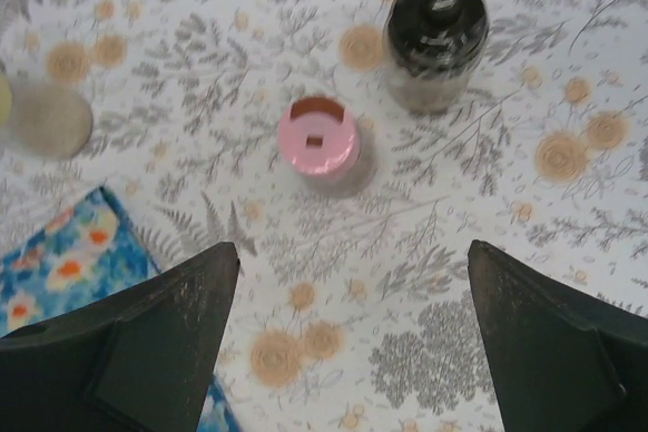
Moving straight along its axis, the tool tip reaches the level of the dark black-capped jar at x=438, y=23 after 0.141 metres.
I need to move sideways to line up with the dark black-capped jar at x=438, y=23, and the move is 0.045 metres right.
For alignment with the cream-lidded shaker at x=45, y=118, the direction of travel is left.
